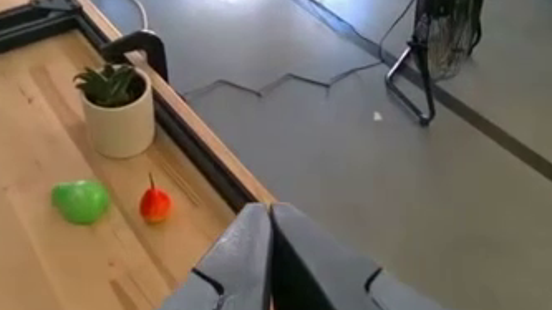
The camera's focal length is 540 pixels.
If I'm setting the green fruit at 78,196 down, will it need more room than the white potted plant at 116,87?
No.
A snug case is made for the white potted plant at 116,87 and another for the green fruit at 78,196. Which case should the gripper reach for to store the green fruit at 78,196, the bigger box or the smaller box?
The smaller box.
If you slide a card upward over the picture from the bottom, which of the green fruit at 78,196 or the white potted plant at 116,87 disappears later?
The white potted plant.
